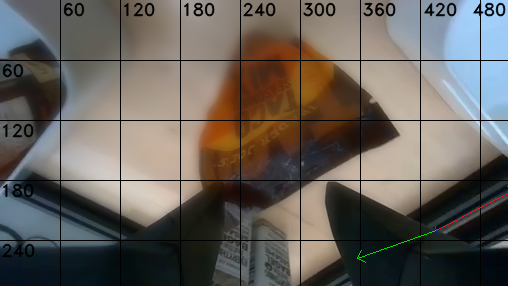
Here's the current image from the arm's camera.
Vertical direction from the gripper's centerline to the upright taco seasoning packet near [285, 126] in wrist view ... up
